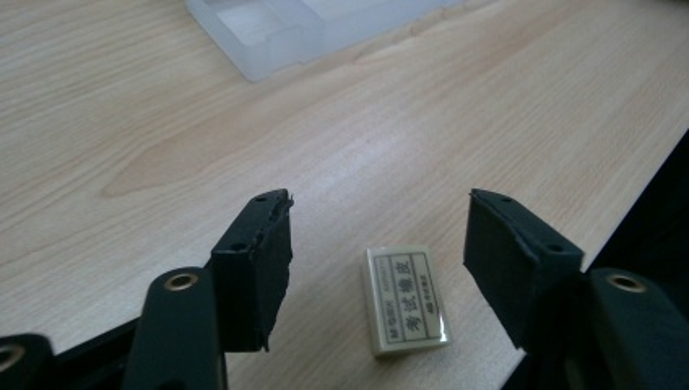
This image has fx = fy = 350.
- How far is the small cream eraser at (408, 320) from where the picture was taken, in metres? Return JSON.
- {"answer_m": 0.109}
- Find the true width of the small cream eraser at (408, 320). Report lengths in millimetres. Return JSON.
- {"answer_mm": 23}
